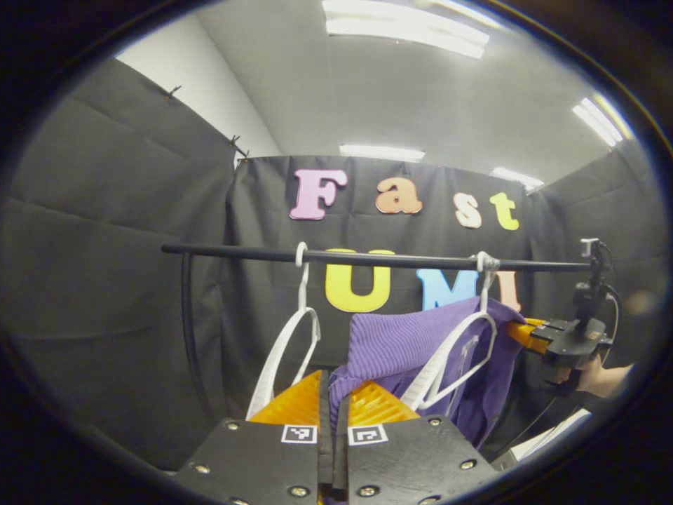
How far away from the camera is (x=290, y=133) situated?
8.096 ft

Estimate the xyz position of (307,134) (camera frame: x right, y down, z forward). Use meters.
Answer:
(-0.352, -1.721, 2.488)

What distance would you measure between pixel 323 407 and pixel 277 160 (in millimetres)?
1303

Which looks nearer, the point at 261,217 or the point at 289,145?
the point at 261,217

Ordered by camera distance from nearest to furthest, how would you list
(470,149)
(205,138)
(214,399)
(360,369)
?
(360,369) → (214,399) → (205,138) → (470,149)

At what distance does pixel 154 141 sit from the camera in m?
0.549

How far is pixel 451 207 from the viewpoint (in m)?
1.069

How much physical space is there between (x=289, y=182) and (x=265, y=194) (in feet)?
0.483

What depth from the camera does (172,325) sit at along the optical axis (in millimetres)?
624

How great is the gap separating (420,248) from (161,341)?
1.164 metres

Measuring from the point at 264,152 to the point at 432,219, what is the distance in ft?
6.882

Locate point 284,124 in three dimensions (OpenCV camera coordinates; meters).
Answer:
(-0.606, -1.760, 2.244)

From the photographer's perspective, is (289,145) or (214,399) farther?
(289,145)

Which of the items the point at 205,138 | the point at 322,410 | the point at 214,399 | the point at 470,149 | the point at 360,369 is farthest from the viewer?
the point at 470,149

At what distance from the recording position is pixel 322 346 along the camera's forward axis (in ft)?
2.693

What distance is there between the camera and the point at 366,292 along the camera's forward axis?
918 millimetres

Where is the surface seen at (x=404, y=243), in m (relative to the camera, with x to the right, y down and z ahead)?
(0.314, -0.047, 1.004)

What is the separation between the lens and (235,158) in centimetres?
116.3

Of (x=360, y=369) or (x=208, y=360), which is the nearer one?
(x=360, y=369)

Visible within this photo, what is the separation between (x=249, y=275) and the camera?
0.891m

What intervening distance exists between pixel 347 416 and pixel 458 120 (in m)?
2.856

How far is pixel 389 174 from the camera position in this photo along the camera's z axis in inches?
44.39

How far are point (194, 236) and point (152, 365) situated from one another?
61.6 cm
